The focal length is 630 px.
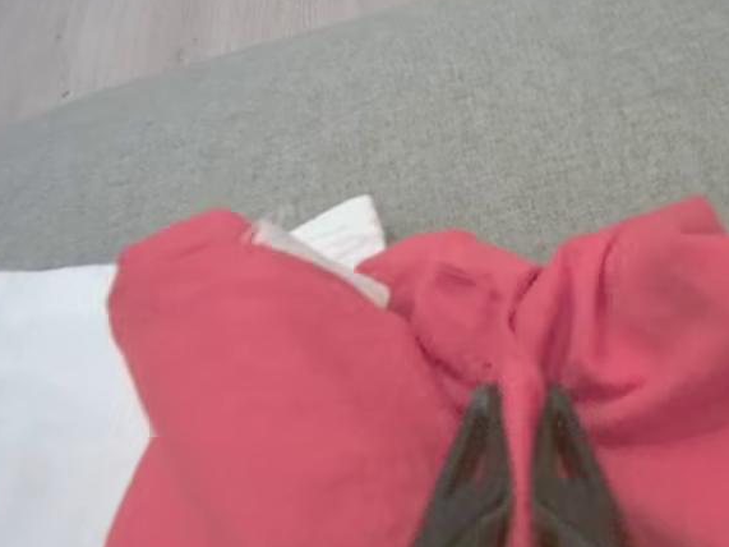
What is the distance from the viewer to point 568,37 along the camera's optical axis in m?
0.215

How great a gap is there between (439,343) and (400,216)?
0.086m

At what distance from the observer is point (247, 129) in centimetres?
25.4

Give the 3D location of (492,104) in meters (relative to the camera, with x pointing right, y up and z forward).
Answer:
(0.042, 0.056, 0.209)

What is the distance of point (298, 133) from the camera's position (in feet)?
0.791

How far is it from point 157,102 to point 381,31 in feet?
0.319

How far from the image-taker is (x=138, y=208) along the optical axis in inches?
9.92

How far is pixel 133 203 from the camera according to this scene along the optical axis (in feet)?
0.837

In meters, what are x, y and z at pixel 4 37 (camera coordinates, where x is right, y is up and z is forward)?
(-0.580, 0.383, 1.226)

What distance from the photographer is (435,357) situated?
117mm

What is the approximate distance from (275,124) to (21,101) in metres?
0.985

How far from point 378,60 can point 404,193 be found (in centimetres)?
7.3

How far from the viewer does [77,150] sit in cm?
29.5

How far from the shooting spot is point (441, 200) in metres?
0.193

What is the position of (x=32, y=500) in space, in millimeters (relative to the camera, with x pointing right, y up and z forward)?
(-74, -51, 154)

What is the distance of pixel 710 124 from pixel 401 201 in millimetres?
95

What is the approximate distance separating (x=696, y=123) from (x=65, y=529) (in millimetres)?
188

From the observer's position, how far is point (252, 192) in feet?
0.758
